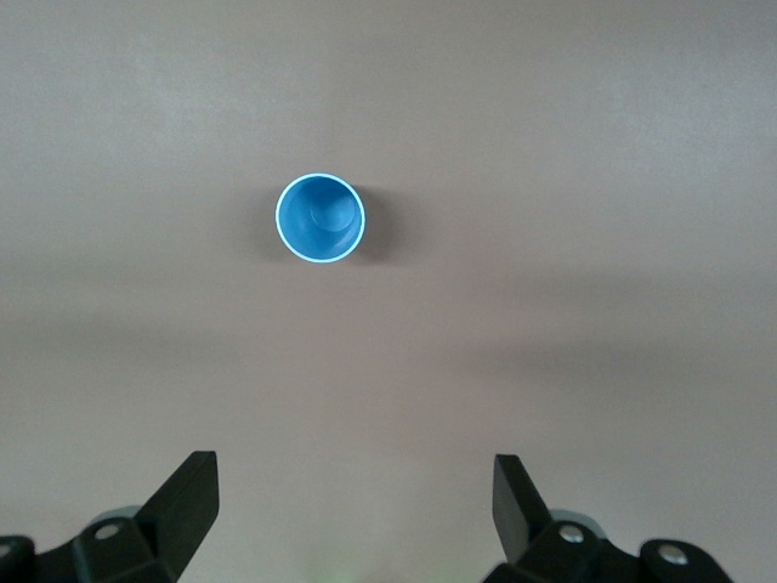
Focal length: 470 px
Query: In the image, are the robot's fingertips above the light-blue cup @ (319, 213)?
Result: No.
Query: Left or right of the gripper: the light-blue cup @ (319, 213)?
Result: Pretty sure it's left.
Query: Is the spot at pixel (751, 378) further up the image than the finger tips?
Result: Yes.
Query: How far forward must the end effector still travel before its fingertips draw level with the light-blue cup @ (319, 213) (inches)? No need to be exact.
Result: That'd be 14 in.
